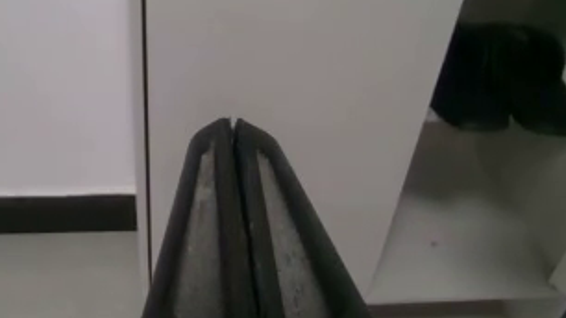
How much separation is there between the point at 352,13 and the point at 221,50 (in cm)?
9.5

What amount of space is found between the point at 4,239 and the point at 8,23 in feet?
1.082

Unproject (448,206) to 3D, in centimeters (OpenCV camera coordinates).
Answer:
(20.1, 5.9, 79.9)

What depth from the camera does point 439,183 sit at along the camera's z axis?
83.0cm

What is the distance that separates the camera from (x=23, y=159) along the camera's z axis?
0.763 metres

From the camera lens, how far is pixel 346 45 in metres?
0.457

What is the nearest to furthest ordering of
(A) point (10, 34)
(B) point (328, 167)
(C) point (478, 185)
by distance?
(B) point (328, 167)
(A) point (10, 34)
(C) point (478, 185)

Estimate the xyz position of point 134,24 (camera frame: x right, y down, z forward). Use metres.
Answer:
(-0.100, -0.090, 0.400)

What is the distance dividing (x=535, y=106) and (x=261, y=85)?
28.8 cm

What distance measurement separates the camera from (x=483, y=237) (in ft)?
2.514

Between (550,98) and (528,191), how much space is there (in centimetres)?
19.6

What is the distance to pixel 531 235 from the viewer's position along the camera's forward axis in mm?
775

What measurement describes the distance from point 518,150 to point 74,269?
0.588m

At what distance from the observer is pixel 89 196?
0.809m

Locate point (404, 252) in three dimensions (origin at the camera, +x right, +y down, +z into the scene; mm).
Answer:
(135, 108, 730)

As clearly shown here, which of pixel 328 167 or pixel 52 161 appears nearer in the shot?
pixel 328 167

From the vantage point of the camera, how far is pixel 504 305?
81.6 cm

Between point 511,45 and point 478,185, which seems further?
point 478,185

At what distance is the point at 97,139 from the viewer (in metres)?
0.768

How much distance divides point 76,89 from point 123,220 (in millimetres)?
214

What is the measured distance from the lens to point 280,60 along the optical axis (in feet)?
1.481

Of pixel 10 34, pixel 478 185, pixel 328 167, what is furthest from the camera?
pixel 478 185

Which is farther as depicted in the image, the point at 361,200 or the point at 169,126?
the point at 361,200
